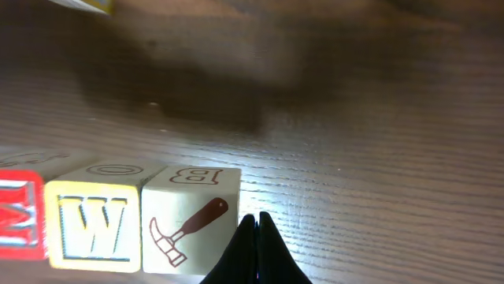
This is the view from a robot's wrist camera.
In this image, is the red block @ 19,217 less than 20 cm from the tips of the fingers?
Yes
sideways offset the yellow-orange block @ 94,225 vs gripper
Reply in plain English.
The TCP must translate sideways to align with the yellow-orange block @ 94,225, by 5.1 cm left.
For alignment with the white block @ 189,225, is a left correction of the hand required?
Yes
